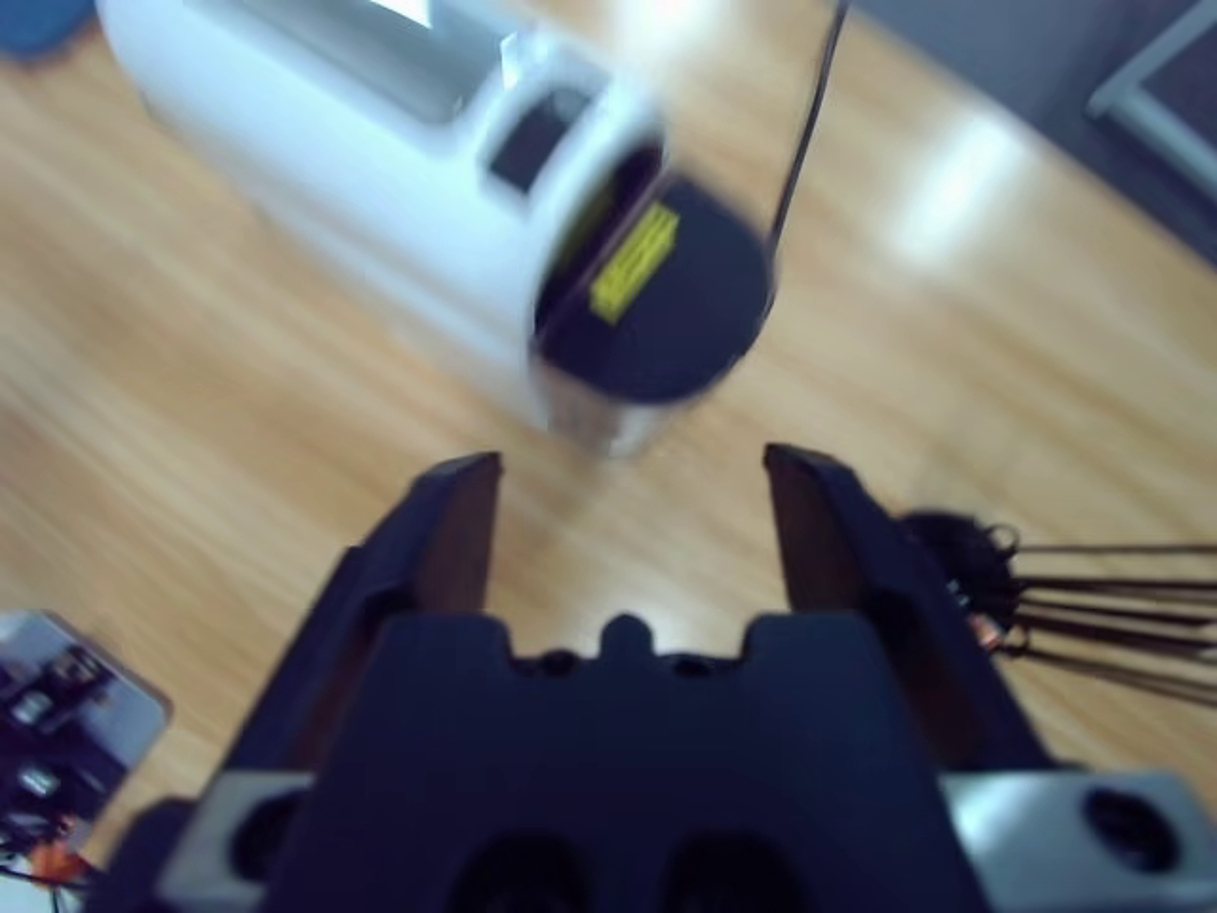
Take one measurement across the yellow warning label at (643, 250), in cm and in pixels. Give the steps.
Real size ≈ 5.3 cm
Edge pixels: (597, 312), (672, 212)
Size in the image = sqrt((672 - 597)^2 + (312 - 212)^2) = 125 px
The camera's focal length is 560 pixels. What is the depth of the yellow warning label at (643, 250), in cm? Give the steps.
Distance from the camera = focal length * real size / size in the image = 560 * 5.3 / 125 = 23.7 cm
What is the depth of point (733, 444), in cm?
39.2
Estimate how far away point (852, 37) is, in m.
0.434
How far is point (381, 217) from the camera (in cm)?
19.8
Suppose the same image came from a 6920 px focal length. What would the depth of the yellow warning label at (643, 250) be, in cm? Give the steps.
Distance from the camera = focal length * real size / size in the image = 6920 * 5.3 / 125 = 293.4 cm
